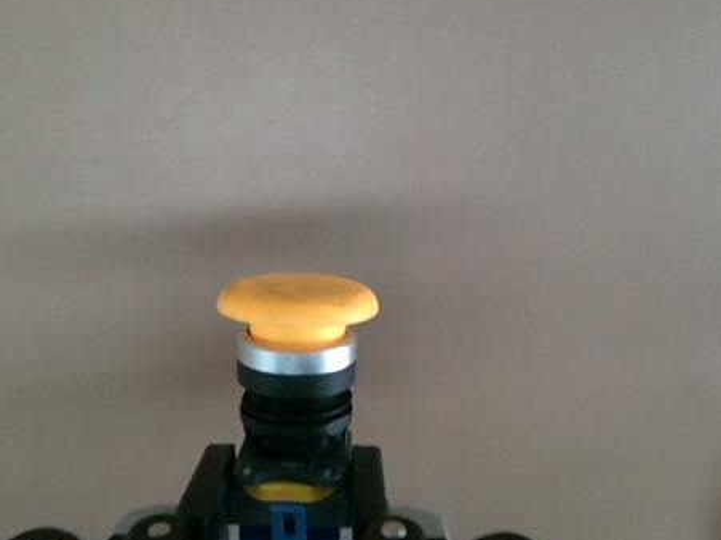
Prompt: Camera-to-button seen at 296,355 range (meters)? Answer in JSON.
Response: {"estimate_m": 0.143}

Prompt: Work out whether the spot at 261,293 or the spot at 333,170 is the more distant one. Answer in JSON.
Response: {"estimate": "spot at 333,170"}

Prompt: From the camera's point of view, which is nearer: the spot at 26,337 or the spot at 536,436? Answer in JSON.
Response: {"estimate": "spot at 26,337"}

Prompt: Along the viewing direction, how far away is the spot at 534,382 (meters)? Answer in JSON.
Response: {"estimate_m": 0.431}

Prompt: The spot at 480,393 — depth (meters)? Answer in JSON.
Response: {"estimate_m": 0.427}

Prompt: What is the depth value of the spot at 430,508 (meters)? Answer in JSON.
Response: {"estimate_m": 0.436}

Prompt: Estimate how far the button seen at 296,355 lies from the spot at 534,382 in the physical scene. (in meters) Answer in JSON.
Response: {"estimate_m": 0.323}

